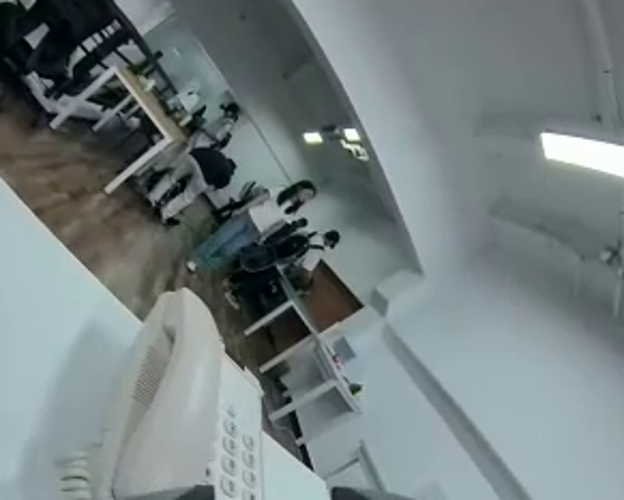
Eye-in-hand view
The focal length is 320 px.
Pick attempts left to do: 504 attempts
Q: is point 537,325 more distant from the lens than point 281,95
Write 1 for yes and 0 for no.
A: 0
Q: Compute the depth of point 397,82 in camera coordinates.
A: Around 2.78 m
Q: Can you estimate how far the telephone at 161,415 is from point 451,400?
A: Around 2.67 m
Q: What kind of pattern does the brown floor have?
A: Wood grain
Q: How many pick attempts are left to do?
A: There are 504 attempts left to do.
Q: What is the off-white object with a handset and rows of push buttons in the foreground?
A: It is a corded desk telephone.
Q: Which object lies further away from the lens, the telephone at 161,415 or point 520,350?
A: Point 520,350
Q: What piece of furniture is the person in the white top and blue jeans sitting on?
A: Chair
